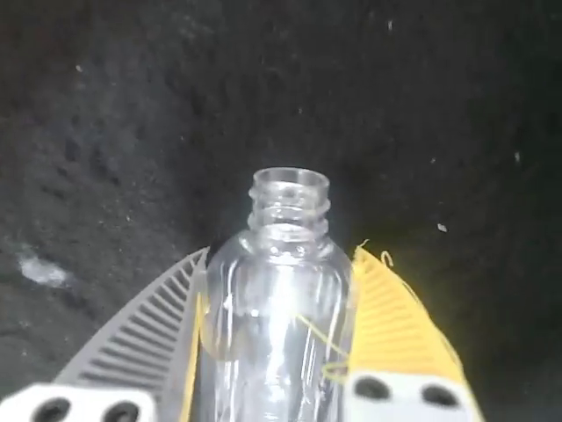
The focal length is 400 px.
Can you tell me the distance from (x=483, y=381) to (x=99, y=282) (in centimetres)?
13.9

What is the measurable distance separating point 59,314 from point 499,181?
0.149m

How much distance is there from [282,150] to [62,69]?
0.065m

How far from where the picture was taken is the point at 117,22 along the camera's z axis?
0.350 feet

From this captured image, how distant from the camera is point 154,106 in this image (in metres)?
0.114

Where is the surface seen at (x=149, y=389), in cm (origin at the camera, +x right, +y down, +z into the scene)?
(-2.4, 3.6, 7.9)

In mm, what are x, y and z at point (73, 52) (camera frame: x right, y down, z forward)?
(-54, -42, 110)

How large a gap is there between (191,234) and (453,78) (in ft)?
0.289

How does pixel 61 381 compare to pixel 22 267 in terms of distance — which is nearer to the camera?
pixel 61 381

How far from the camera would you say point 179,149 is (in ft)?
0.386

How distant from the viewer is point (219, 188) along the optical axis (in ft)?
0.399

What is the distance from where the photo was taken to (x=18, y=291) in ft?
0.447

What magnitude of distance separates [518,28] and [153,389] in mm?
122

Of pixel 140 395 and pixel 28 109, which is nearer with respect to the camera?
pixel 140 395

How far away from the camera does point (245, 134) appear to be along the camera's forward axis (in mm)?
116

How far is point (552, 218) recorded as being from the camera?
12.1 centimetres

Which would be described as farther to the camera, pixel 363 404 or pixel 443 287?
pixel 443 287

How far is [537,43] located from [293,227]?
3.14 inches

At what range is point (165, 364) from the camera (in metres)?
0.086

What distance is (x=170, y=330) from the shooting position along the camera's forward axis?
0.094 meters

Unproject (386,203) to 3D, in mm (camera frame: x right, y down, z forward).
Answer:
(35, 0, 121)
